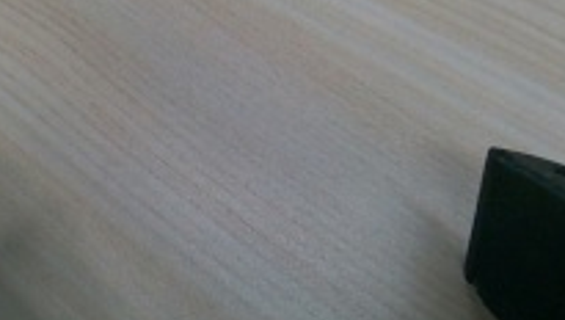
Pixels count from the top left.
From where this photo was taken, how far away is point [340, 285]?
approx. 0.107 m
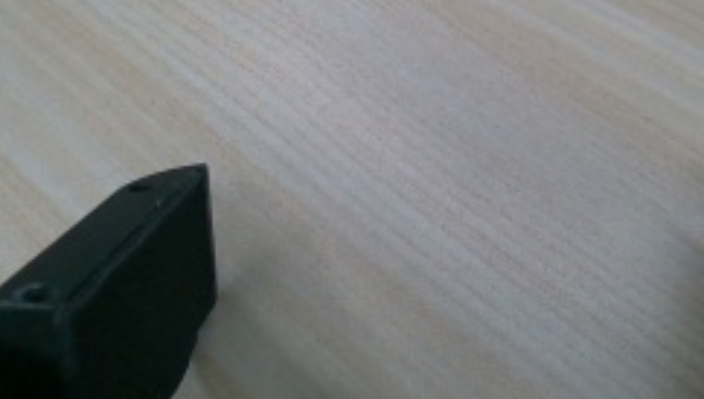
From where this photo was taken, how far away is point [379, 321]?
approx. 0.103 m
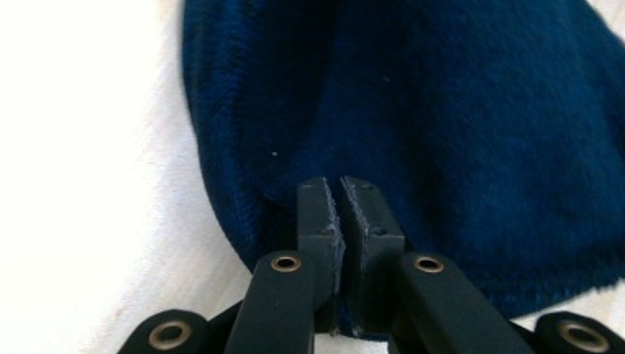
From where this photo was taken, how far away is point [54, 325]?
approx. 0.101 m
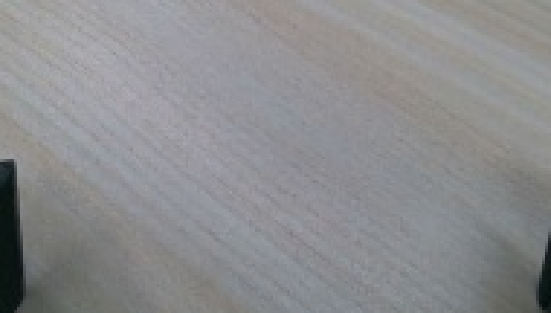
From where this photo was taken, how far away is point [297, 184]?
approx. 0.113 m
